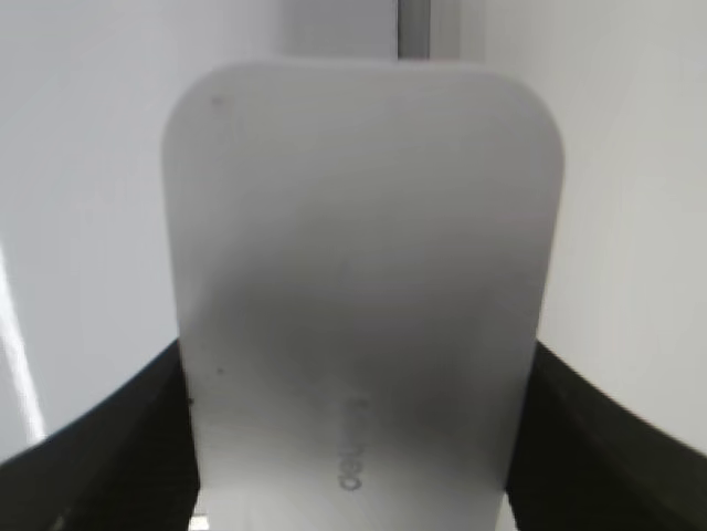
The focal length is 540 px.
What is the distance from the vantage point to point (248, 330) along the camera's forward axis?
0.093 meters

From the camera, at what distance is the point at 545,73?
0.811ft

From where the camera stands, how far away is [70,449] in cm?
7.3

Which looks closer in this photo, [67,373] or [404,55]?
[404,55]

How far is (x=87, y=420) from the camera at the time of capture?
81mm

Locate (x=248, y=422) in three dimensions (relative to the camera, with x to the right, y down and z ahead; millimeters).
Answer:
(-20, 32, 99)

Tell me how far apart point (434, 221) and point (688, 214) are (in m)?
0.236

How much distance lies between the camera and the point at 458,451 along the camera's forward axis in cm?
10.3

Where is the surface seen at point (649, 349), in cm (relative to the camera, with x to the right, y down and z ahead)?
(15.5, 5.5, 28.9)

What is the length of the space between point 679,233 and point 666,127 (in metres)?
0.054

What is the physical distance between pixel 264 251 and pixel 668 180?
9.57 inches

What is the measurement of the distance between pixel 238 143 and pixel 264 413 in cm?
4.8

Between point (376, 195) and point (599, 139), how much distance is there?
0.681 ft

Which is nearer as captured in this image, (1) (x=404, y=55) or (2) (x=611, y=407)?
(2) (x=611, y=407)

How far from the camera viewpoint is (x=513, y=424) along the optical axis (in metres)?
0.101

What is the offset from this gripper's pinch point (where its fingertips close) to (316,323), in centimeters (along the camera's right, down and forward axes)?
(-0.6, -1.2, -2.9)

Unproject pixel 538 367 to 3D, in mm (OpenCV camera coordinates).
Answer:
(32, 22, 97)

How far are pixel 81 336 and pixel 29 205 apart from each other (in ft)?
0.218

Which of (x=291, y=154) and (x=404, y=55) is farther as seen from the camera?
(x=404, y=55)

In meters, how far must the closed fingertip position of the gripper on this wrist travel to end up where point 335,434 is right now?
0.023

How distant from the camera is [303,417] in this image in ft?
0.324

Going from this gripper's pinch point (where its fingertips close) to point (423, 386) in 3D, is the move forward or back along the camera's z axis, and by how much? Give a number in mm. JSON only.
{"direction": "back", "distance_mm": 24}

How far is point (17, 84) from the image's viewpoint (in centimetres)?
23.3

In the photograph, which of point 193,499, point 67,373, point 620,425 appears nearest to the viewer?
point 620,425

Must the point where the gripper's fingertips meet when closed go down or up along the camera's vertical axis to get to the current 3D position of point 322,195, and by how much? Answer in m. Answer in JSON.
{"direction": "up", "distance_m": 0.033}

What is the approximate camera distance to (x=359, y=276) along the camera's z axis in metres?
0.090

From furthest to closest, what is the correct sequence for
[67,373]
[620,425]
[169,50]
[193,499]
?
1. [67,373]
2. [169,50]
3. [193,499]
4. [620,425]
